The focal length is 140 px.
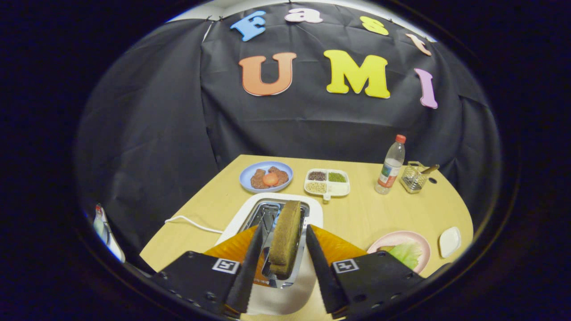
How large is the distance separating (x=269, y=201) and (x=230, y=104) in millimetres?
715

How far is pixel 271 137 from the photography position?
775mm

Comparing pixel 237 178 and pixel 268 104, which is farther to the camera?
pixel 268 104

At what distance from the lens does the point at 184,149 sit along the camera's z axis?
0.62m

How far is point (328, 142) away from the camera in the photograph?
2.456 feet

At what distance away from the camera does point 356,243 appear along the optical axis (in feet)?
0.84

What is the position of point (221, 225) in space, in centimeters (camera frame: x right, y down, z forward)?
(-17.9, 18.5, 31.1)

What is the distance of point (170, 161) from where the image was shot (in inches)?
21.46

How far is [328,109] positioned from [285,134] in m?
0.27

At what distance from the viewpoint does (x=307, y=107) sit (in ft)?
2.23

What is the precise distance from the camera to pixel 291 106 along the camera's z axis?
0.69 metres

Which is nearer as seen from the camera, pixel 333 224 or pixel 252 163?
pixel 333 224

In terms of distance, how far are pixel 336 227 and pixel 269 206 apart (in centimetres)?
21.2

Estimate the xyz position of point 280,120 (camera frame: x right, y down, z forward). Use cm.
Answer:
(-4.9, -26.1, 72.8)

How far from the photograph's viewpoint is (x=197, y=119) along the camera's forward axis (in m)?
0.66

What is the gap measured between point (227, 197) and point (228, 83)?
0.69m

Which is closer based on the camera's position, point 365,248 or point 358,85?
point 365,248
